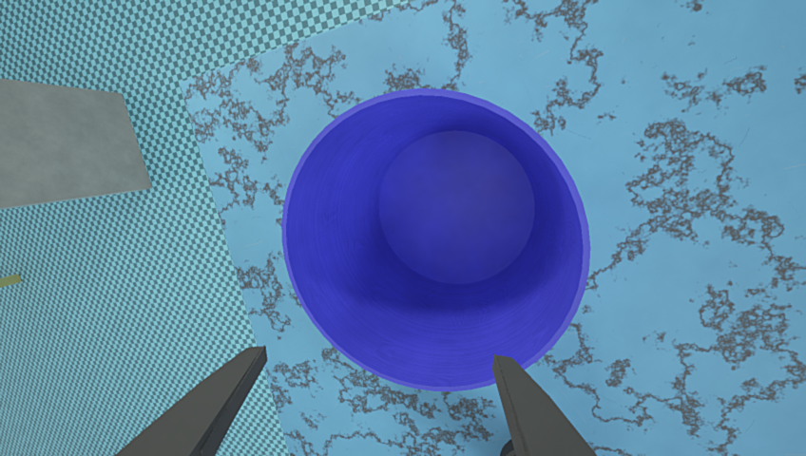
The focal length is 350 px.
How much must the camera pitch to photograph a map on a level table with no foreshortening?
21°
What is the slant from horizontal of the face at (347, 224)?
83°
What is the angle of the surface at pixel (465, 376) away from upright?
1°
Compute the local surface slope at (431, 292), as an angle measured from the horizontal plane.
79°
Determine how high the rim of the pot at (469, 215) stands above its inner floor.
143 millimetres
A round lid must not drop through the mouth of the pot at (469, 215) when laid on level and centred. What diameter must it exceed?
184 millimetres
